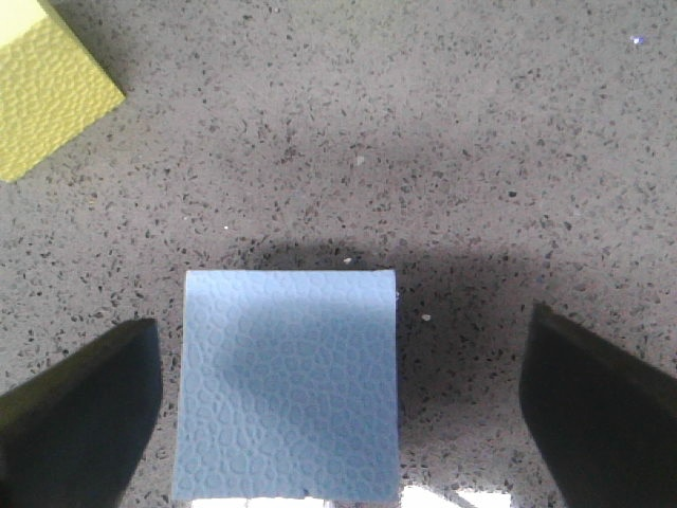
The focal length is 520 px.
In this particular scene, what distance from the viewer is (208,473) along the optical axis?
13.5 centimetres

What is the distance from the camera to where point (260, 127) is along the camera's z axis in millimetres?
221

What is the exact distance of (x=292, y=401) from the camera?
138 mm

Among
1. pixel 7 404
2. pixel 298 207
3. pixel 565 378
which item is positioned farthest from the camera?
pixel 298 207

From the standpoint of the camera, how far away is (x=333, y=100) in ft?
0.73

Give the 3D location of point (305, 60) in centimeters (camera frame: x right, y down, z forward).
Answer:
(-1.5, -7.4, 22.8)

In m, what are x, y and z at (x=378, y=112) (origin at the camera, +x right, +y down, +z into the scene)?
(0.017, -0.050, 0.222)

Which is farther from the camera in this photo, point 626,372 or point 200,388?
point 200,388

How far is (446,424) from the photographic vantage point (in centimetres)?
19.2

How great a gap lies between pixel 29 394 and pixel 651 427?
3.22 inches

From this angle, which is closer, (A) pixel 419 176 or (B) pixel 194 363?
(B) pixel 194 363

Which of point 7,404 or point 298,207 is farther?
point 298,207

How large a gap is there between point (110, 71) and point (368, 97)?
0.11 m

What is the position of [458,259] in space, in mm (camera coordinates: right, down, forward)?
(47, 12, 206)

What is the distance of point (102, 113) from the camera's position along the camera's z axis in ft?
0.73

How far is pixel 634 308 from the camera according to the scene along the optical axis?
0.20 m

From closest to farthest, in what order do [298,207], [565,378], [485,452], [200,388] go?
[565,378] → [200,388] → [485,452] → [298,207]

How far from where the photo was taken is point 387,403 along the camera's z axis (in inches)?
5.41

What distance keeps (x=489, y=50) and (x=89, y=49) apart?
176mm

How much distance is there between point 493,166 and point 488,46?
5.6cm

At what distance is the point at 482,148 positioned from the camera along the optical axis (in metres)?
0.22

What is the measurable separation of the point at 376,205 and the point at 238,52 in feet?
0.30

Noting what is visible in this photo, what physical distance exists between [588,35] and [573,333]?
18.7cm
